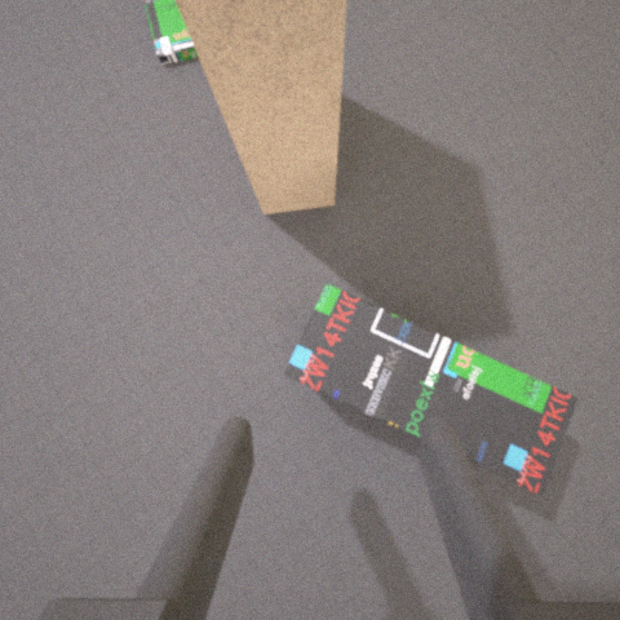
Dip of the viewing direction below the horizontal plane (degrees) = 82 deg
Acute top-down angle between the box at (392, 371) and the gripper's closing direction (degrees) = 25 deg
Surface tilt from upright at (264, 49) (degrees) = 0 deg
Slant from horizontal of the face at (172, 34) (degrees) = 0 deg
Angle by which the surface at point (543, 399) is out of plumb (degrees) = 90 deg
